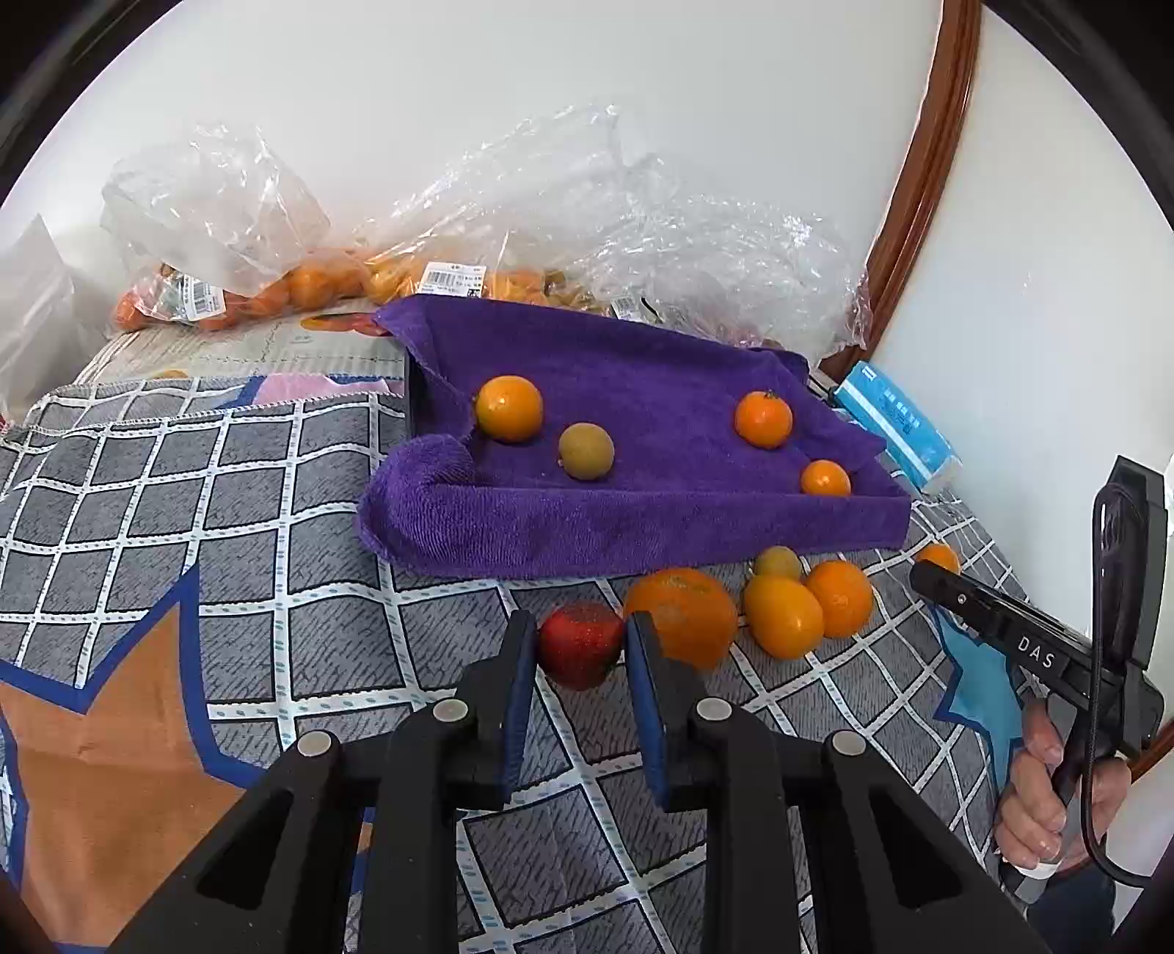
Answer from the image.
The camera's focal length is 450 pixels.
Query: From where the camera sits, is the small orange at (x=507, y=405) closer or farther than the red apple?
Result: farther
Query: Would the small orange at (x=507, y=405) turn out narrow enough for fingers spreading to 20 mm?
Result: No.
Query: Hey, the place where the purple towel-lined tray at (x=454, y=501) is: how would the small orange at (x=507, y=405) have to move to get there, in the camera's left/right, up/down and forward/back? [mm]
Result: 5 left, 47 down, 68 back
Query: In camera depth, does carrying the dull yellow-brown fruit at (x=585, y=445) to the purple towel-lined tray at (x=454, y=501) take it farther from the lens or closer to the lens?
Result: closer
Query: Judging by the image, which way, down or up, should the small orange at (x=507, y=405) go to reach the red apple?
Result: down
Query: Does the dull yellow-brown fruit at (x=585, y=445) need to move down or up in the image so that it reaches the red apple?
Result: down
